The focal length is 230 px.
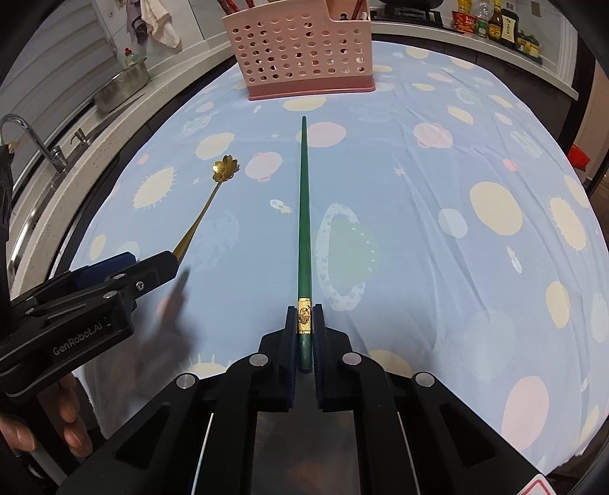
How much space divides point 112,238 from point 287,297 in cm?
22.0

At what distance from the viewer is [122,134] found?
28.7 centimetres

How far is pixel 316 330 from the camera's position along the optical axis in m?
0.099

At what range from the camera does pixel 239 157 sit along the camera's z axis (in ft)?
0.689

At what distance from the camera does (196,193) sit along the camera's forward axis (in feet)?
0.644

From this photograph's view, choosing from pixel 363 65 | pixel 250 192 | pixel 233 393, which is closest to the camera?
pixel 233 393

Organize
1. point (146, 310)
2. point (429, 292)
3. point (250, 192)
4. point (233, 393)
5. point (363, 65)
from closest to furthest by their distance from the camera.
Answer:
1. point (233, 393)
2. point (429, 292)
3. point (146, 310)
4. point (250, 192)
5. point (363, 65)

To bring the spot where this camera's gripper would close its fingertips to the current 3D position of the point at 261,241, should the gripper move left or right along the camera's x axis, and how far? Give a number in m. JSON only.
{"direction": "left", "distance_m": 0.031}

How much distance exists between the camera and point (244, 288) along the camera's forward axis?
0.141m

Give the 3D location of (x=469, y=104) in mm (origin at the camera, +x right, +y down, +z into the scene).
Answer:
(222, -204, 211)

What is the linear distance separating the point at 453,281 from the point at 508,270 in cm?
4.8

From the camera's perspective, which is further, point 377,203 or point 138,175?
point 138,175

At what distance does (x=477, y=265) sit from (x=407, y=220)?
2.21 inches

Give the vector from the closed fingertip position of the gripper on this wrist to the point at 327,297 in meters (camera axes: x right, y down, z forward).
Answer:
(0.011, -0.013, 0.000)

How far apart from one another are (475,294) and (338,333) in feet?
0.290

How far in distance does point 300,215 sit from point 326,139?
0.094m

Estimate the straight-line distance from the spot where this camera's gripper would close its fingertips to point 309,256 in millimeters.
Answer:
39

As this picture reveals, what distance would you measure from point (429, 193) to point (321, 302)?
11.1cm

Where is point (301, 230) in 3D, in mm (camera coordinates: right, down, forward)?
(-3, -17, 153)

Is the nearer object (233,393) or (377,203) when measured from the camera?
(233,393)

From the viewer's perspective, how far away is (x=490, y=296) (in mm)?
109

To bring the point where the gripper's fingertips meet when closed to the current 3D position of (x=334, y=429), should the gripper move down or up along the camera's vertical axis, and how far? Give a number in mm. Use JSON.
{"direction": "down", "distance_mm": 49}

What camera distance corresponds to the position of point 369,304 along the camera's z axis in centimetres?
12.3

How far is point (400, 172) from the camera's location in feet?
0.544

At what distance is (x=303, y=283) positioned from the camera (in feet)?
0.439

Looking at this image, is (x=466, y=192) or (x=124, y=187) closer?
(x=466, y=192)

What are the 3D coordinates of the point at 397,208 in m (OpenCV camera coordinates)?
(0.062, -0.032, 0.150)
